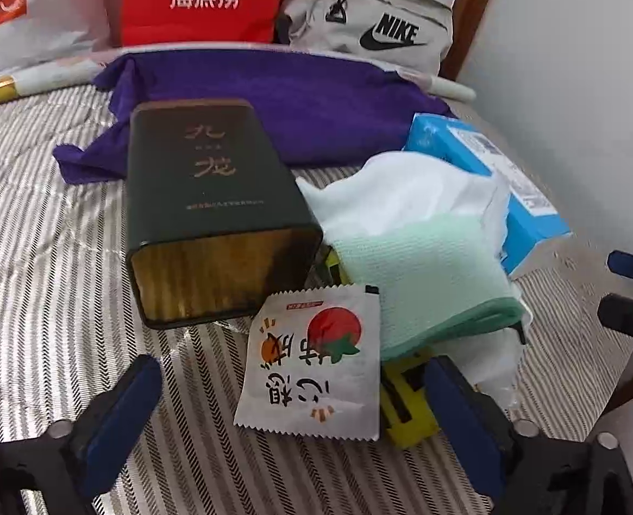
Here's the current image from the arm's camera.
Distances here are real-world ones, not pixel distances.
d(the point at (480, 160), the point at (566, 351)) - 179mm
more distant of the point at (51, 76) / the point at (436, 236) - The point at (51, 76)
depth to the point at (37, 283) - 138mm
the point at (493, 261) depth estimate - 123mm
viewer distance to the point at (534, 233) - 197mm
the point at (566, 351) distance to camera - 219mm
